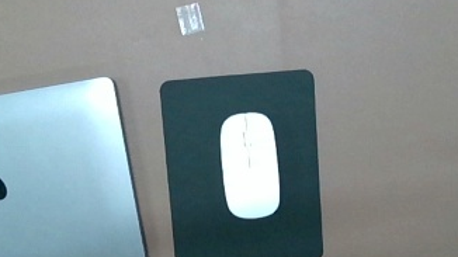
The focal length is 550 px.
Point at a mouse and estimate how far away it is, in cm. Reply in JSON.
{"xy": [249, 135], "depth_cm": 57.8}
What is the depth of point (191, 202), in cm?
59.3
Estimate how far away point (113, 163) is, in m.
0.581
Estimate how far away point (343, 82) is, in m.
0.564
